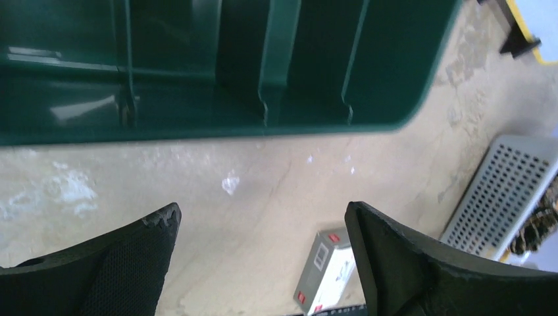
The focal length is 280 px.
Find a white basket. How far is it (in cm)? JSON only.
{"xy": [518, 168], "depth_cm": 45.9}
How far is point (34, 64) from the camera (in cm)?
14.4
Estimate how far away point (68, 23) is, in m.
0.144
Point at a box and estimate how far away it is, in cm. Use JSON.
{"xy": [330, 263], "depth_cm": 33.0}
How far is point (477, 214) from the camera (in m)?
0.514
